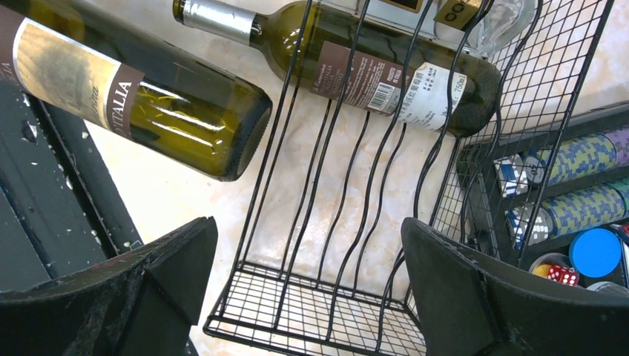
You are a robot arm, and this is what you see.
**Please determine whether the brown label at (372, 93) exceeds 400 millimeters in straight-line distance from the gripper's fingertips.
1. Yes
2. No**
2

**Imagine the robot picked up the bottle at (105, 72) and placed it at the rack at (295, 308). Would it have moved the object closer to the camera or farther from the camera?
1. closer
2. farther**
2

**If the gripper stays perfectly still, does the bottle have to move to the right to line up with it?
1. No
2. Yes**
2

